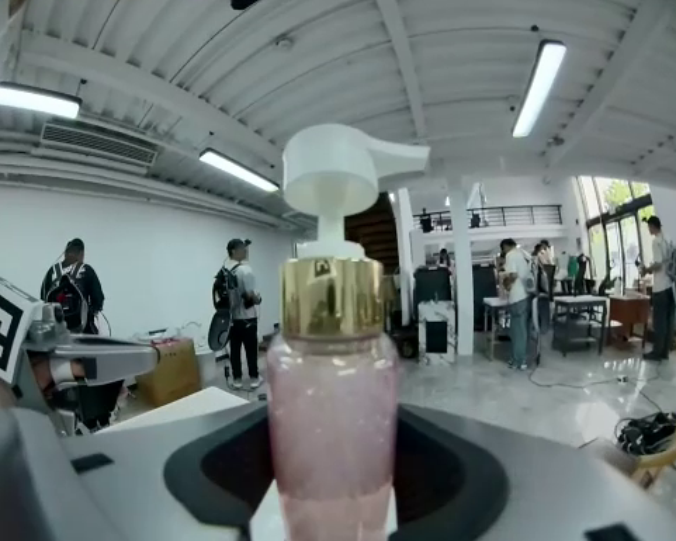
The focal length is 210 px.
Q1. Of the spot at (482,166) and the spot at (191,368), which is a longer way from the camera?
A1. The spot at (482,166)

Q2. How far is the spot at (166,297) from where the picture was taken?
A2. 2.46 m

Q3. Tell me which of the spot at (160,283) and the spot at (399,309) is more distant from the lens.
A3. The spot at (399,309)

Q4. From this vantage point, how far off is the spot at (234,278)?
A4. 2.19 m

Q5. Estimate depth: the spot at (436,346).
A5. 2.43 m

